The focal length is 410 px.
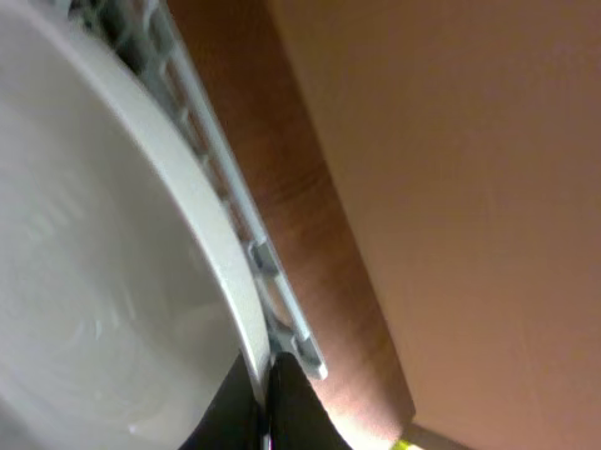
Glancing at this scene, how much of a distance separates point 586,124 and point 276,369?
13.31 inches

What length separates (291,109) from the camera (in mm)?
469

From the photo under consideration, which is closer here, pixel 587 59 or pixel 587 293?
pixel 587 59

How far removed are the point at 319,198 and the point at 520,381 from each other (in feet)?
0.983

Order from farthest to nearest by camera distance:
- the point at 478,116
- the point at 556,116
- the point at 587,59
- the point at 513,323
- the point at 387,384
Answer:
the point at 387,384 > the point at 513,323 > the point at 478,116 > the point at 556,116 > the point at 587,59

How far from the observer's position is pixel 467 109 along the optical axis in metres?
0.365

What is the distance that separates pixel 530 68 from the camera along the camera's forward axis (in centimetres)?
32.5

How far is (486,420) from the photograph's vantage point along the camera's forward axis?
1.713 ft

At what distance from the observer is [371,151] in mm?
451

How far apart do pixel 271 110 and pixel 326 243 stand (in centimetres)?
17.0

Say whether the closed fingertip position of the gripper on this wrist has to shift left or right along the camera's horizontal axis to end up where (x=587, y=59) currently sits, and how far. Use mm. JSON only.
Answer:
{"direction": "right", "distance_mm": 210}

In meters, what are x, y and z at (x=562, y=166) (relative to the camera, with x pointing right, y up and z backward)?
(0.207, 0.046, -0.340)

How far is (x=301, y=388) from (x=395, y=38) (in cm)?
37.3

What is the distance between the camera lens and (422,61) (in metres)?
0.370

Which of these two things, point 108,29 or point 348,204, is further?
point 348,204

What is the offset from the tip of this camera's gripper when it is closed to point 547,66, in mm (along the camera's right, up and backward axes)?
(192, 153, -223)

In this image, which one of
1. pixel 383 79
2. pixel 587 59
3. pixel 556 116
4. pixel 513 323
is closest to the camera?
pixel 587 59

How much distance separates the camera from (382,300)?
550 millimetres

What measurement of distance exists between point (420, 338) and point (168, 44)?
44.8cm

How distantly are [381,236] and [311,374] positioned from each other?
20.3 cm

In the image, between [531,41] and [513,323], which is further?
[513,323]

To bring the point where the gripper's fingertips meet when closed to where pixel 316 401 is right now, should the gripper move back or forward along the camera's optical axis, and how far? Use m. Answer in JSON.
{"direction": "back", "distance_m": 0.025}

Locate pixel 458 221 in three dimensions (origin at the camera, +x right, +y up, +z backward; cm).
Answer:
(15.7, 0.3, -42.1)

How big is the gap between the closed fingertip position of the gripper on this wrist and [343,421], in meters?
0.479

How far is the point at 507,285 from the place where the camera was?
42.3 centimetres

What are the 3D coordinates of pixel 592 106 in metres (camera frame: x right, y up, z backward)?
(0.211, 0.086, -0.312)

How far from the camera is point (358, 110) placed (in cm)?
43.9
